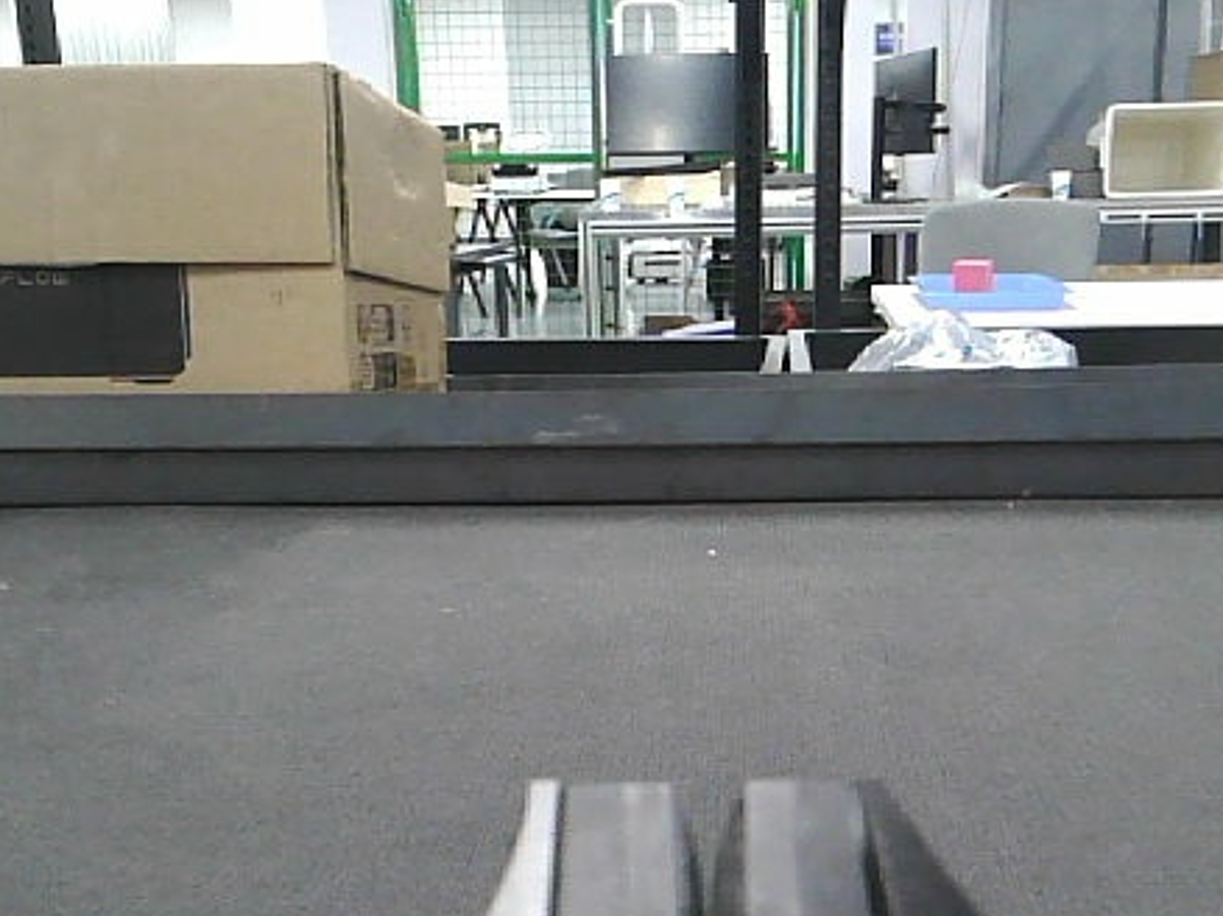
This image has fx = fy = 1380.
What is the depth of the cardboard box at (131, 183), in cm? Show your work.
Physical size ≈ 21.4 cm
Endpoints: (130, 68), (133, 387)
Apparent size = √((133 - 130)² + (387 - 68)²) = 319 px
Depth = focal length · physical size / apparent size = 1380 · 21.4 / 319 = 92.6 cm
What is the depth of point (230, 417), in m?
0.94
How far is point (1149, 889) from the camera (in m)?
0.46
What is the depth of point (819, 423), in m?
0.93
